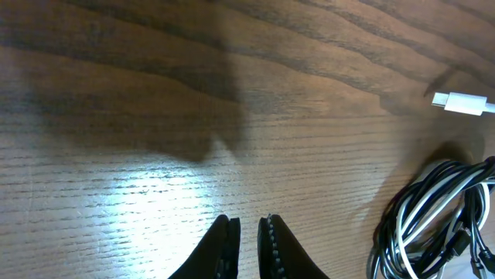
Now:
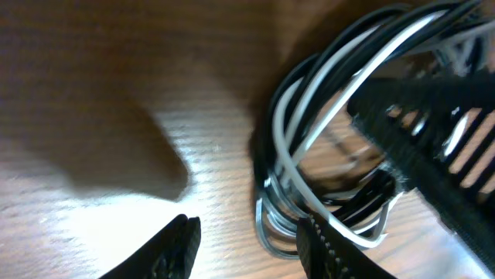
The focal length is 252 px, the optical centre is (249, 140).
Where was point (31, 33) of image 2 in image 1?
[322, 173]
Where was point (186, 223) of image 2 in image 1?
on the gripper
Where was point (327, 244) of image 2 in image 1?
on the gripper
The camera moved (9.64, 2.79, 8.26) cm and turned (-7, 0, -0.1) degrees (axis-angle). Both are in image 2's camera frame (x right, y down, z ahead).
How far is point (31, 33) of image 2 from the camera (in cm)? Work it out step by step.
Same point in image 1: (322, 173)
Lens distortion: small
Without the rotation = (322, 173) rotated by (7, 0, 0.1) degrees = (321, 142)
Parallax in x = 321 - 31 = 290 px
Pixels from centre = 321 - 249 = 72 px
Depth = (focal length * move right - pixels from centre * move ahead) / parallax = (252 * 9.64 - 72 * 8.26) / 290 = (2429.28 - 594.72) / 290 = 1834.56 / 290 = 6.3 cm
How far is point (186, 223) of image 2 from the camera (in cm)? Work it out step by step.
Same point in image 1: it moves with the camera, so can't triangulate
Estimated depth: about 9.2 cm
